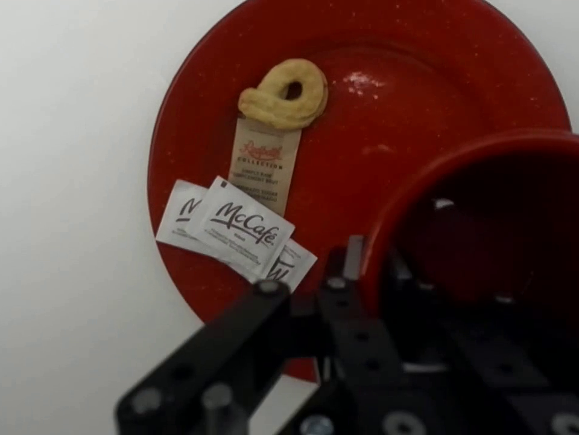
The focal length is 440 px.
- Distance of the packets at pixel (239, 229) from the lens? Round it.
- 29 cm
- which one closer to camera, the biscuit at pixel (287, 93) or the spot at pixel (270, 409)?
- The biscuit at pixel (287, 93)
- Of the spot at pixel (183, 34) and the spot at pixel (577, 255), which sits deeper in the scene?
- The spot at pixel (183, 34)
- What is the distance between the camera and the spot at pixel (146, 17)? Round it.
- 28 cm
- I want to know how far the spot at pixel (279, 97) is from the camera. Round it.
- 27 cm
- Distance of the spot at pixel (0, 73) from the lens? Round it.
- 30 cm
- Camera-to-spot at pixel (380, 18) range? Round it.
- 26 cm
